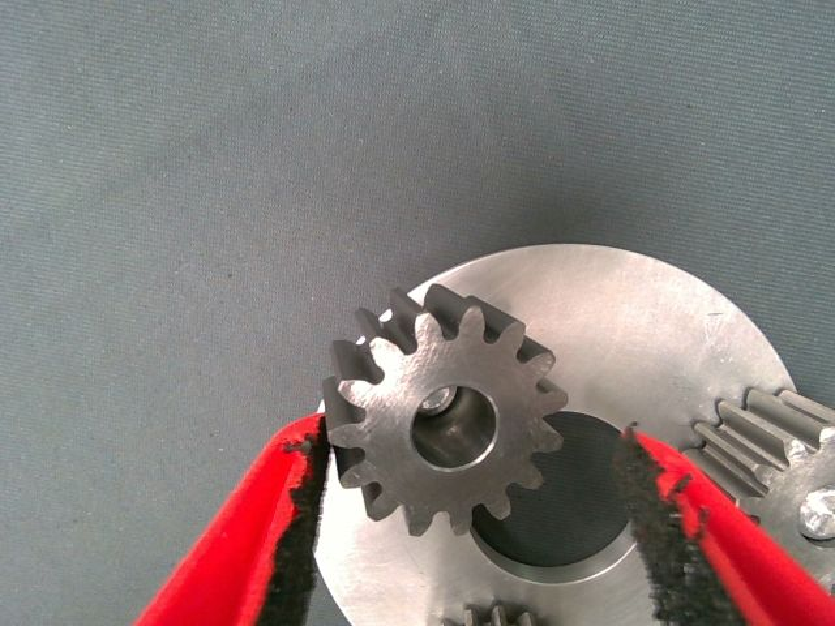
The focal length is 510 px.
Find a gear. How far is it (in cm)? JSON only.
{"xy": [457, 384], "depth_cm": 8.0}
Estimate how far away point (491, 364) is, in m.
0.080
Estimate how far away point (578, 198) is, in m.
0.137
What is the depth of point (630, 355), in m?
0.133
